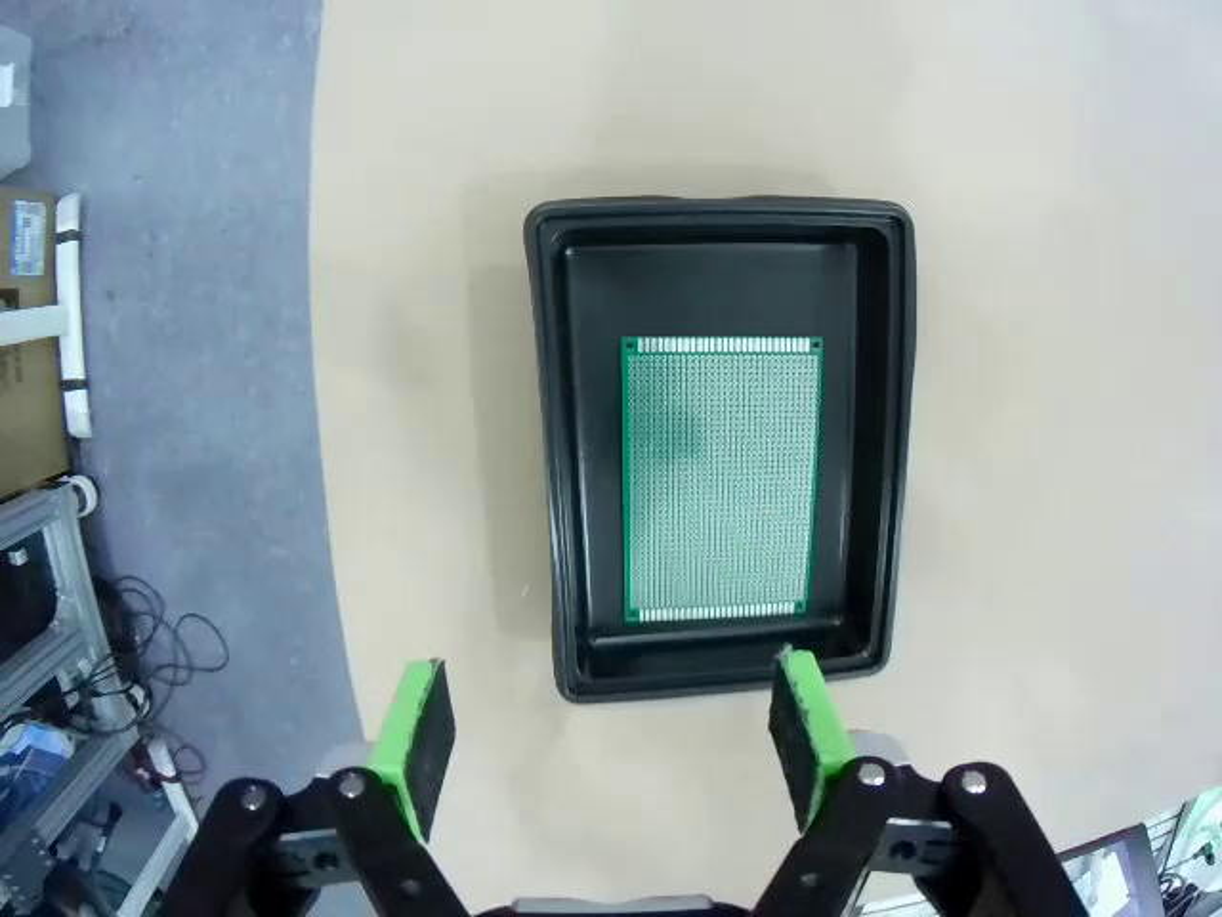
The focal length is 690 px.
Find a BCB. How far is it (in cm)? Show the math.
Pixel: (724, 480)
Opposite edges: (623, 479), (816, 479)
Span in pixels = 816 - 623 = 193 px
Actual span ~ 7.9 cm
Distance from the camera = focal length * actual span / span in pixels = 690 * 7.9 / 193 = 28.2 cm
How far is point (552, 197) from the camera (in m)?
0.244
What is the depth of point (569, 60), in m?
0.230
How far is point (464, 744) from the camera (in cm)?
30.8
